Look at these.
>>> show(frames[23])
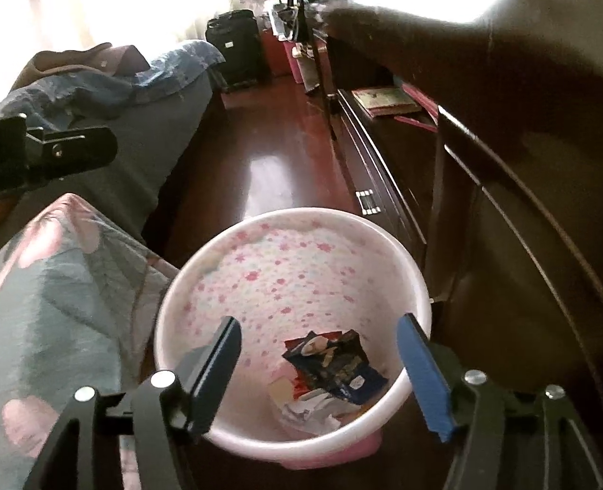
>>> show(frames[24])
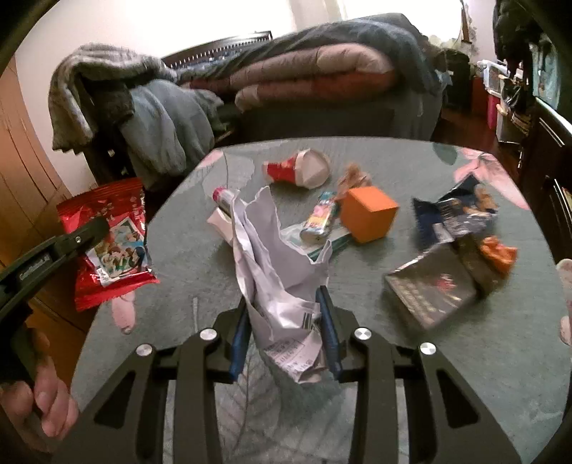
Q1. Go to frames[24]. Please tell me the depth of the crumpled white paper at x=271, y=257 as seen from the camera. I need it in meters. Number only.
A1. 0.109

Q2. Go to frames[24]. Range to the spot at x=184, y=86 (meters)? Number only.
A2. 0.884

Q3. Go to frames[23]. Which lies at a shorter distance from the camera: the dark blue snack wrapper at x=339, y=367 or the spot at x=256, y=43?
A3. dark blue snack wrapper at x=339, y=367

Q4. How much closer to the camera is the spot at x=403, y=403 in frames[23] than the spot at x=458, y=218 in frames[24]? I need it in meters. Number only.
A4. 0.023

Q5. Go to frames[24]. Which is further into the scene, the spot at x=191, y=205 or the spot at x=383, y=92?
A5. spot at x=383, y=92

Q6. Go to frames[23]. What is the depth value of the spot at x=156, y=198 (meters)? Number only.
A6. 0.915

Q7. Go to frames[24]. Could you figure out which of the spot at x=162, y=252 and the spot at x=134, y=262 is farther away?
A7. spot at x=162, y=252

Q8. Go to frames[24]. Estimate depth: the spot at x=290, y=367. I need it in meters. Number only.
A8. 0.089

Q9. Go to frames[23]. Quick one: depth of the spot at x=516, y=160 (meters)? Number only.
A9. 0.108

